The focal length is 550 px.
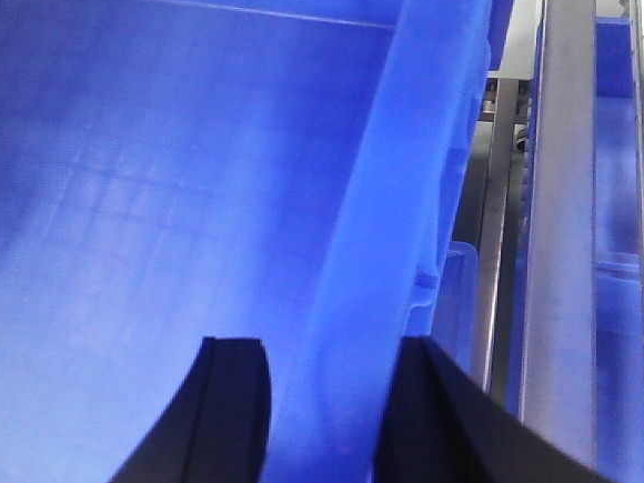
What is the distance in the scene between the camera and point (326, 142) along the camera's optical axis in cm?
28.6

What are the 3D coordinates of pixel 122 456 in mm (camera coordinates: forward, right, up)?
(243, -87, -94)

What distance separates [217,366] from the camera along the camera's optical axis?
9.6 centimetres

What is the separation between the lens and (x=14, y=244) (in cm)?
28.9

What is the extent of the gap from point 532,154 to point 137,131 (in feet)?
0.76

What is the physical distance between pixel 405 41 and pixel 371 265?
0.228 ft

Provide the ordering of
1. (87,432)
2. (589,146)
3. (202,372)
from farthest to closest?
(589,146) > (87,432) > (202,372)

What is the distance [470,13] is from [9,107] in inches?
10.99

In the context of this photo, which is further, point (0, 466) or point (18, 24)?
point (18, 24)

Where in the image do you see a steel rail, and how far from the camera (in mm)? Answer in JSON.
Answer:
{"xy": [565, 199], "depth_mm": 309}

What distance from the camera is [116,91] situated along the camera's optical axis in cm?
31.2

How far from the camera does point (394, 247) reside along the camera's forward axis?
4.87 inches

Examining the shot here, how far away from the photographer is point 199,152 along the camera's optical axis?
0.951ft

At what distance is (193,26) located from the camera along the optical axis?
0.32m

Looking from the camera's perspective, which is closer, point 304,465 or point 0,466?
point 304,465

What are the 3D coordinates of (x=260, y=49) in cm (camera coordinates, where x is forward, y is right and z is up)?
(30.8, -3.5, 10.9)

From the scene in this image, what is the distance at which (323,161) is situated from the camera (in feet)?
0.93

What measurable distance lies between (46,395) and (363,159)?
0.679 ft
